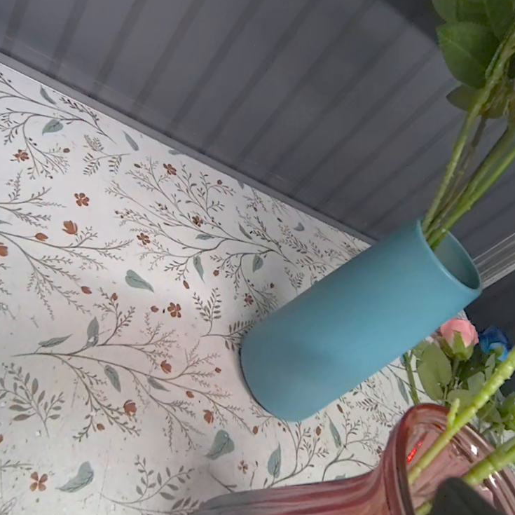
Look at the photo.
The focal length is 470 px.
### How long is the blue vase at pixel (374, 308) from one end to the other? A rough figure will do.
22 cm, roughly.

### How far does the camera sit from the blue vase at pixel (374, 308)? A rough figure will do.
About 37 cm.

